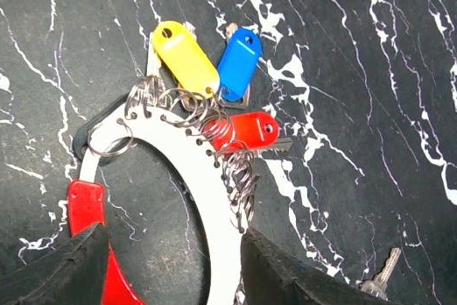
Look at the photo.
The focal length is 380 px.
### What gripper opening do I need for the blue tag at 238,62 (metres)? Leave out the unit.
0.022

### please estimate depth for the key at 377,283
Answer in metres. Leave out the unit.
0.259

